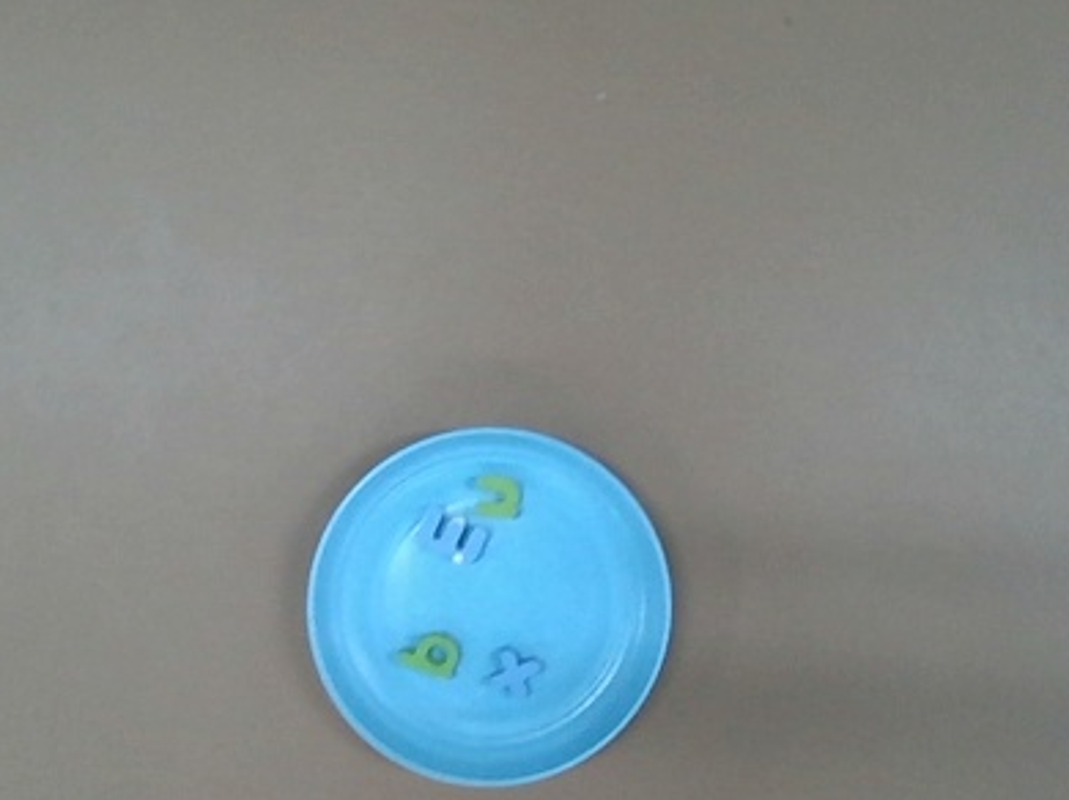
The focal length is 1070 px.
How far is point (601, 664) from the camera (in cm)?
60.9
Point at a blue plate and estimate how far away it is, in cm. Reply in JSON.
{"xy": [489, 576], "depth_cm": 60.6}
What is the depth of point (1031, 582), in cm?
61.8
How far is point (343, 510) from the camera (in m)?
0.581
